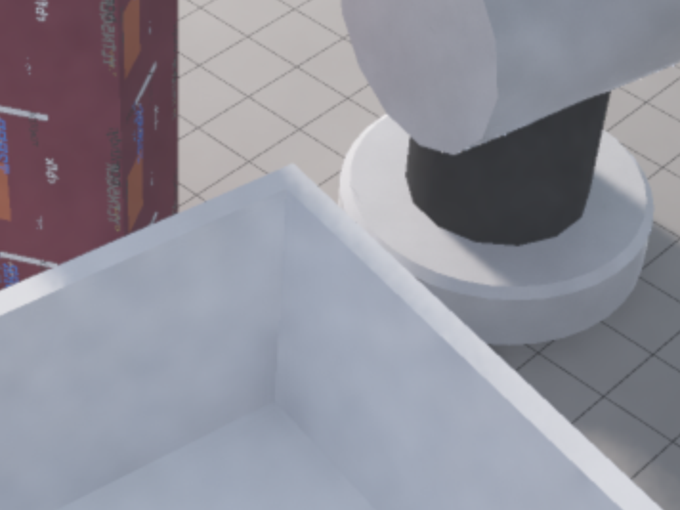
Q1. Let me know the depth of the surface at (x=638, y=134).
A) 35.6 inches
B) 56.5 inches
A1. A

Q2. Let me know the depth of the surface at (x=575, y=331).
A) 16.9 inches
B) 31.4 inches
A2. B

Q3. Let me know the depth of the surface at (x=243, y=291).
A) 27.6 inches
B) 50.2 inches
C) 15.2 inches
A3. A

